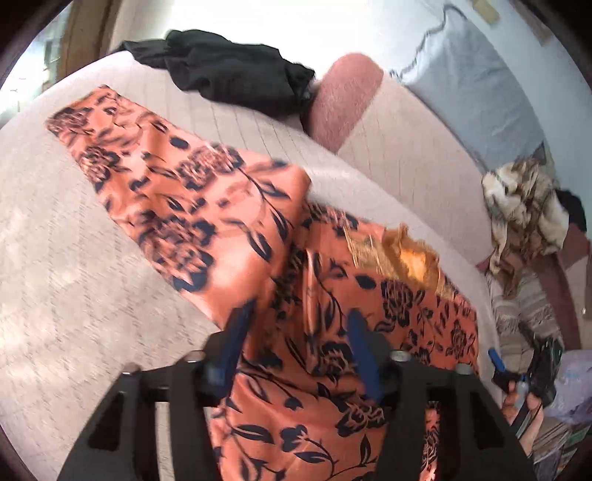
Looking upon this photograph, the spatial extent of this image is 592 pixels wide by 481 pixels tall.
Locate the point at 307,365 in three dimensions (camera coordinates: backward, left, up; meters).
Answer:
(-0.167, -0.010, -0.089)

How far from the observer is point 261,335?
15.2 centimetres

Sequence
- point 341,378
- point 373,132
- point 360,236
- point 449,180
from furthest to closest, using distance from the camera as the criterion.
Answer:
1. point 449,180
2. point 373,132
3. point 360,236
4. point 341,378

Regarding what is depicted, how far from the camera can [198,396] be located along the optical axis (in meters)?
0.060

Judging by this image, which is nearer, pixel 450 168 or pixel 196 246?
pixel 196 246

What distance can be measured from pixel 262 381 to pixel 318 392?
4.9cm

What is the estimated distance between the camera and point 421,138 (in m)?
0.404

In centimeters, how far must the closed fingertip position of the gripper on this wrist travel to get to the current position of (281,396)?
6.9

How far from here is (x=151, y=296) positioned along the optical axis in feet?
0.479

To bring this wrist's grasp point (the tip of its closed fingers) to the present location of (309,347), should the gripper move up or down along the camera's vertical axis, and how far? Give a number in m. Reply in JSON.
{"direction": "down", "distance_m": 0.043}

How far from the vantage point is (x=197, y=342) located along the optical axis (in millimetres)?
149

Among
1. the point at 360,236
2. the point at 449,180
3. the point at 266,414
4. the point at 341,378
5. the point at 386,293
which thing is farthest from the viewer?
the point at 449,180

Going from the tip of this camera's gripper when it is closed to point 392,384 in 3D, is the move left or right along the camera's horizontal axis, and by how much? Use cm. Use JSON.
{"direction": "right", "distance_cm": 3.5}

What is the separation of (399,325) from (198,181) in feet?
0.930

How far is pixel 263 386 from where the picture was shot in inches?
5.51

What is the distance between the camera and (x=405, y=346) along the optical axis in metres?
0.241

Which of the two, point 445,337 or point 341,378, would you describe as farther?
point 445,337

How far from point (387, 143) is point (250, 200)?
377 mm

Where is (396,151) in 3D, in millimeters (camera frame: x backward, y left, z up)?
(-422, -218, 222)

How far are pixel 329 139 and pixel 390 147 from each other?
0.439 feet

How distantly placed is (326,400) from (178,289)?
0.139 meters

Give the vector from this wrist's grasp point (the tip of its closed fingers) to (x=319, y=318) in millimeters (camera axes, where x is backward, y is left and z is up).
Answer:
(-67, -22, -23)

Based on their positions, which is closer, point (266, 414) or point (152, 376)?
point (152, 376)

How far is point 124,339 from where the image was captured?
0.393 ft

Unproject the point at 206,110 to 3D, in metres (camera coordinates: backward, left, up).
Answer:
(-0.277, 0.135, 0.220)

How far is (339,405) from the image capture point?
156mm

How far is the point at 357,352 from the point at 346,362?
0.354 ft
